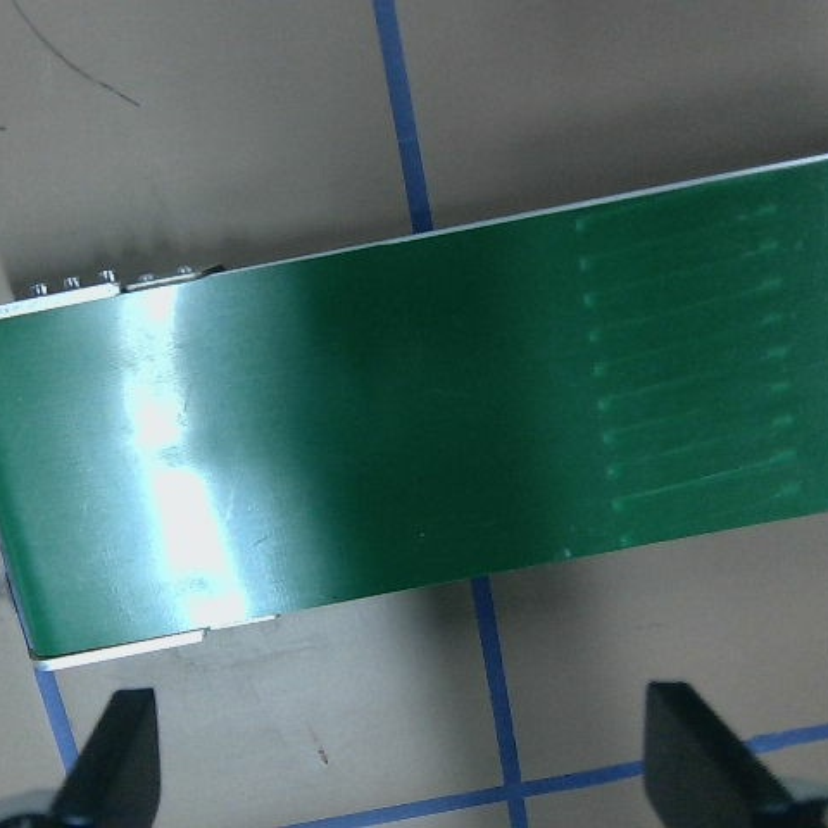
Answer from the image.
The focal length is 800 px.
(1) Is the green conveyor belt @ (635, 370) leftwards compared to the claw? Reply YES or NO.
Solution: NO
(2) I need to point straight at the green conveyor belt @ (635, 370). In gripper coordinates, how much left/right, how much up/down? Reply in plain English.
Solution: The sideways and vertical offset from the gripper's axis to the green conveyor belt @ (635, 370) is 11.7 centimetres right and 5.8 centimetres up.
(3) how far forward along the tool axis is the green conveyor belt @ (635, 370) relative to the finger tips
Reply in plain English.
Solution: In the gripper's forward direction, the gap from the tips to the green conveyor belt @ (635, 370) measures 18.6 centimetres.
